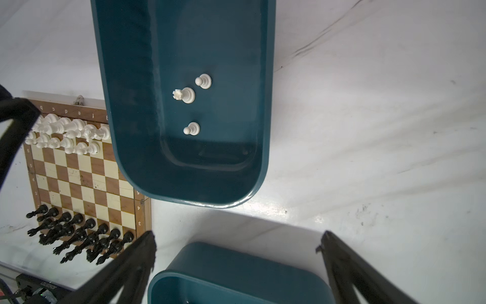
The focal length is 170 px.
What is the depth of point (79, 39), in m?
0.24
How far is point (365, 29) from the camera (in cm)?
16.4
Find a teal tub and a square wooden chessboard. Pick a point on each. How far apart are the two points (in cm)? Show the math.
Teal tub: pixel (211, 274), depth ~ 19.8 cm
Square wooden chessboard: pixel (80, 184), depth ~ 27.7 cm
Difference across the image ~ 24.0 cm
Depth difference = 27.7 - 19.8 = 7.9 cm
Total distance = sqrt(difference across the image**2 + depth difference**2) = sqrt(24.0**2 + 7.9**2) = 25.3 cm
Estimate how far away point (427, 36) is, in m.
0.15
